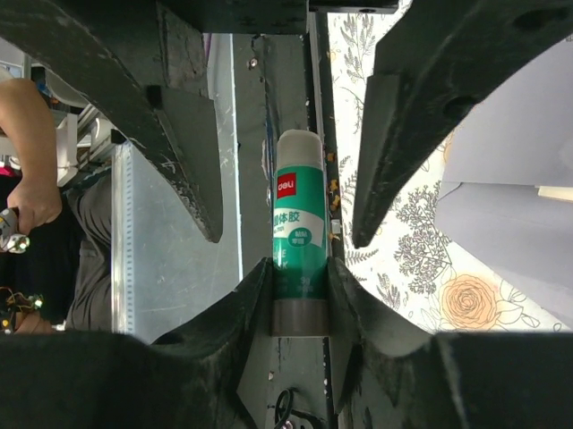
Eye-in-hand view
Prompt: For this image, determine the depth of the surface at (288, 175). A rough figure will do.
Response: 14 centimetres

Prompt: Please compute the straight-line distance between the surface at (2, 352) and the surface at (288, 175). A rough figure will do.
Response: 12 centimetres

Prompt: For this image, is the camera closer to the surface at (437, 180) or not, when compared with the surface at (266, 78)?
Response: Yes

Prompt: From the camera's viewpoint, is the surface at (2, 352) closer in than the surface at (556, 79)?
Response: Yes

Prompt: From where the camera is, is the surface at (218, 351) the more distant one compared to the surface at (373, 267)?
Response: No

Prompt: What distance is there between the surface at (266, 78) and the surface at (437, 180)? A rough figure will do.
Response: 24 centimetres

